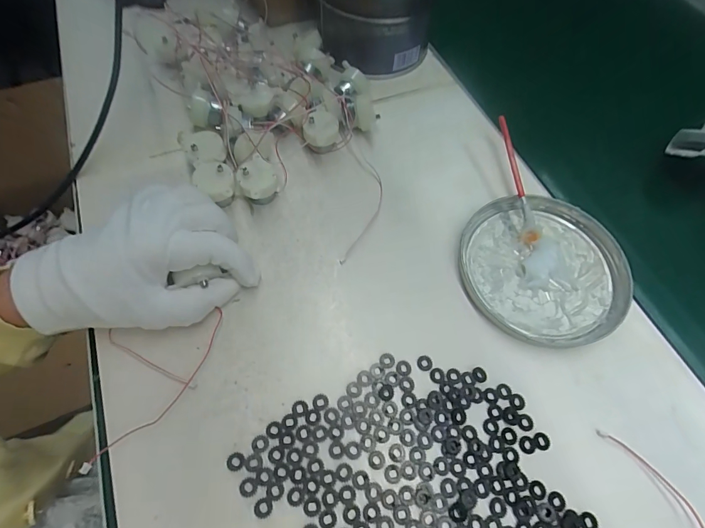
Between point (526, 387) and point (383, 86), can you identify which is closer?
point (526, 387)

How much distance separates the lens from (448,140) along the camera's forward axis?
0.377m

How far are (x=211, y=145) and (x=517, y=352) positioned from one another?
29.0cm

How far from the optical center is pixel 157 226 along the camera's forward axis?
25.3 centimetres

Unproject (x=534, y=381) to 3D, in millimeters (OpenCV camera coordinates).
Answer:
(127, 82, 266)

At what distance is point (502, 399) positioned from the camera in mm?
261

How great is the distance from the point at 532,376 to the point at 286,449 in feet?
0.570

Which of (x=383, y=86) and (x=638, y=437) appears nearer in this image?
(x=638, y=437)

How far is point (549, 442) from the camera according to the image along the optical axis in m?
0.249

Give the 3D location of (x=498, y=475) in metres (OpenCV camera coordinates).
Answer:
(0.091, 0.132, 0.239)

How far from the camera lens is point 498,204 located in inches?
13.05

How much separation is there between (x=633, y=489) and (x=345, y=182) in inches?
11.68

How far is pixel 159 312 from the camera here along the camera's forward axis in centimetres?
25.5

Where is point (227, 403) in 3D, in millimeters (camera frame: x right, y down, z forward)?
(-82, 91, 252)

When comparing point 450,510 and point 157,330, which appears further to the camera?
point 157,330

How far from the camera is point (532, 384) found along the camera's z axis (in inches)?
10.43

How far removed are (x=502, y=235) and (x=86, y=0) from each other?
0.559 metres

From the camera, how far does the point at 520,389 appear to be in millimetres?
264

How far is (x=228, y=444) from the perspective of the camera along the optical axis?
23.9cm

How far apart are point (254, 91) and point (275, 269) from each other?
17.8cm

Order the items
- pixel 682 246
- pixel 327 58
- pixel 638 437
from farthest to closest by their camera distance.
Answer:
pixel 682 246
pixel 327 58
pixel 638 437

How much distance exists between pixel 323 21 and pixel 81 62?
34.8cm

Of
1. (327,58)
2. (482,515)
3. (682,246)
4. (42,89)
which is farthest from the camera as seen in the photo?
(682,246)
